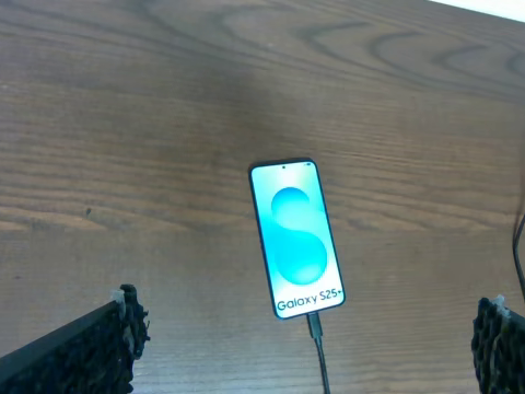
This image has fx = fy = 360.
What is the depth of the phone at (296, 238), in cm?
36.9
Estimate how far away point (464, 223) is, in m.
0.444
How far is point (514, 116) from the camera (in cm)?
52.4
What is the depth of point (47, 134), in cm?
33.0
